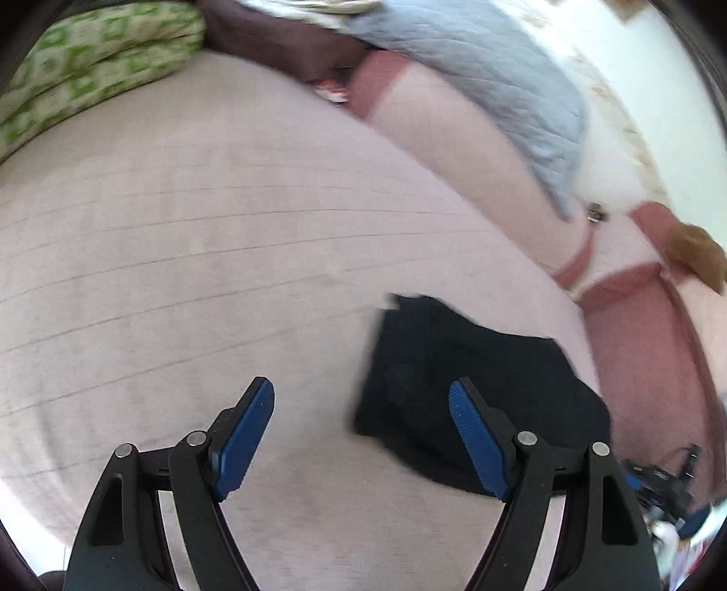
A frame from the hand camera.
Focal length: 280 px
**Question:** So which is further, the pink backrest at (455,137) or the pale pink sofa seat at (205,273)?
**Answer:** The pink backrest.

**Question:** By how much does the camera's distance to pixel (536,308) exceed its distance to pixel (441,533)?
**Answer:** 11.7 inches.

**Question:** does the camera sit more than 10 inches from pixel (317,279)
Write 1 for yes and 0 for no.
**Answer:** 0

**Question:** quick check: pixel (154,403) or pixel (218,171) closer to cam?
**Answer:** Pixel (154,403).

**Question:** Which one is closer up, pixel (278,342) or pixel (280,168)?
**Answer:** Pixel (278,342).

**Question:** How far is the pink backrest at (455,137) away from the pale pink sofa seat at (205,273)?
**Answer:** 22.0 inches.

